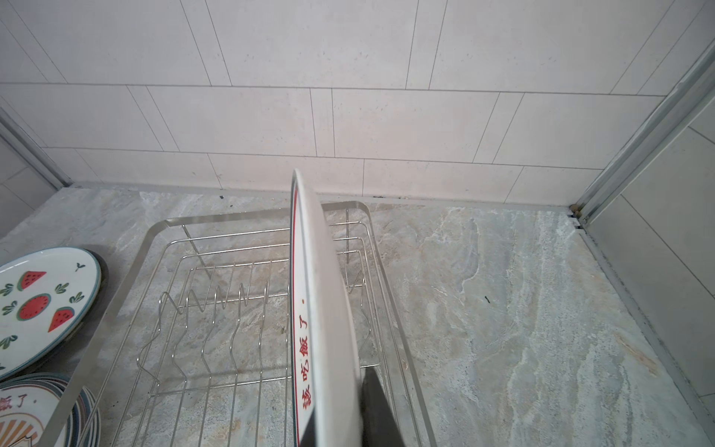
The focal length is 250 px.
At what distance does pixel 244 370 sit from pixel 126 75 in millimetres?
506

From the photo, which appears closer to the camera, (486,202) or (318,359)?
(318,359)

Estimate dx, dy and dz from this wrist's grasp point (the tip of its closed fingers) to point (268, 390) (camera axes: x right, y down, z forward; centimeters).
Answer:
(-9.5, 12.8, 22.6)

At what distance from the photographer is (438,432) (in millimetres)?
291

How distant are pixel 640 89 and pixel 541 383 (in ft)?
1.417

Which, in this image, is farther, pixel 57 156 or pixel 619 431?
pixel 57 156

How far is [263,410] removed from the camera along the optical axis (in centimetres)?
30.7

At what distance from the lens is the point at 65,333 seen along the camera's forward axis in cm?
34.0

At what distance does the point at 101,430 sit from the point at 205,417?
4.21 inches

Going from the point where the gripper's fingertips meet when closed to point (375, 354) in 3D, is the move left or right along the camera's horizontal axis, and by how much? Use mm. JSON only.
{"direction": "right", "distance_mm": 45}

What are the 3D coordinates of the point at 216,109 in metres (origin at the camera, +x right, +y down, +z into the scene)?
(-0.237, -0.228, 0.466)

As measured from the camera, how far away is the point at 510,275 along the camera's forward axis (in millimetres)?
417

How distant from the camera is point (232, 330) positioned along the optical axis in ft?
1.215

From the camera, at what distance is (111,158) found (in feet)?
1.854

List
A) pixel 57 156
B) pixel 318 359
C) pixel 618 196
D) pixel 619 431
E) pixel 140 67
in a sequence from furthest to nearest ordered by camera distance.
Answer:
pixel 57 156, pixel 618 196, pixel 140 67, pixel 619 431, pixel 318 359

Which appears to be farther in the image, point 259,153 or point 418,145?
point 259,153

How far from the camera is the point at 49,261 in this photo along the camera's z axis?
1.395 feet

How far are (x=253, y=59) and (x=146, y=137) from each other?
296 millimetres

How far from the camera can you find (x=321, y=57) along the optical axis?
1.286ft

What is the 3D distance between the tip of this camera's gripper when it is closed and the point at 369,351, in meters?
0.272

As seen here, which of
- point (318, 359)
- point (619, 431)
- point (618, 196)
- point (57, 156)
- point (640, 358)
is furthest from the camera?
point (57, 156)

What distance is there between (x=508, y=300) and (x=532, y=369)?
3.68 inches

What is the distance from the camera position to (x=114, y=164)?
0.576 m

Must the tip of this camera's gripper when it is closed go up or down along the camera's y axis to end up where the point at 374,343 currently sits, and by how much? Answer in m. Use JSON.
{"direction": "down", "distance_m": 0.085}

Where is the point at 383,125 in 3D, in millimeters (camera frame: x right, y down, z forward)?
(72, -198, 459)

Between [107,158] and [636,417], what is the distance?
993 mm

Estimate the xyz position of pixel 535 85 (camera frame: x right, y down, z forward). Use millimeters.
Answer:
(296, -225, 388)
